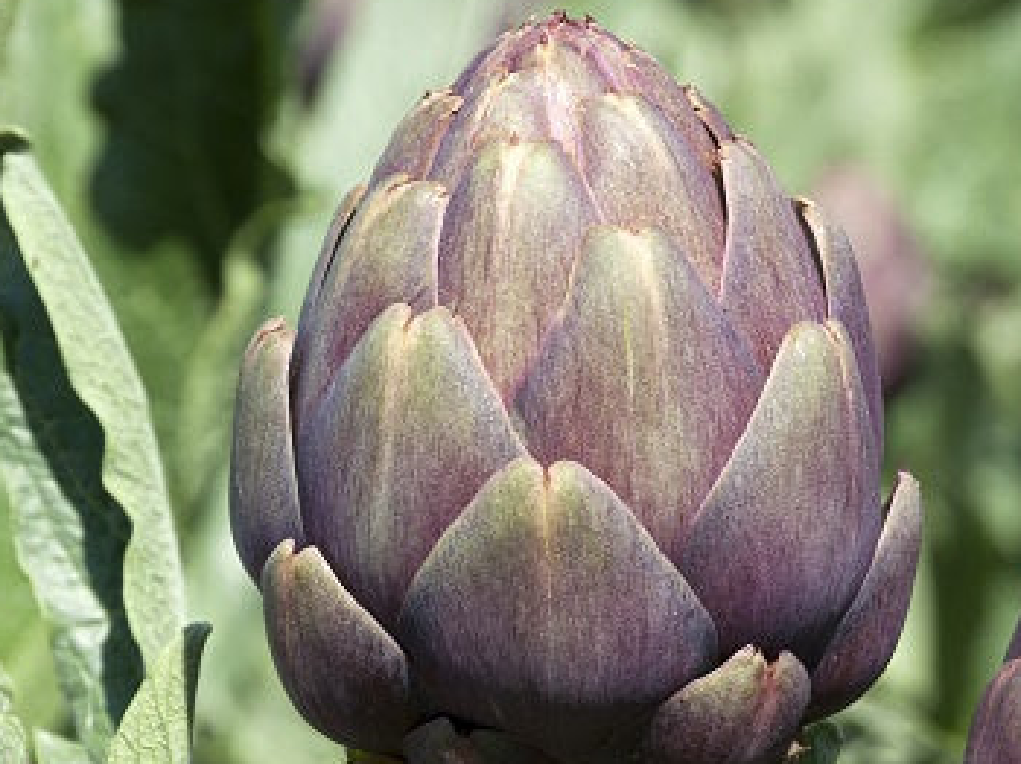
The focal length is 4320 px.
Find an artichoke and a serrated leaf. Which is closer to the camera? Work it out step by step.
Artichoke: at (570, 459), depth ≈ 53.5 cm
Serrated leaf: at (100, 398), depth ≈ 64.3 cm
Comparison: 53.5 < 64.3
Closer: artichoke
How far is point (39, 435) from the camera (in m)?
0.66
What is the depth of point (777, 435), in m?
0.54
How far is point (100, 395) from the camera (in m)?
0.64
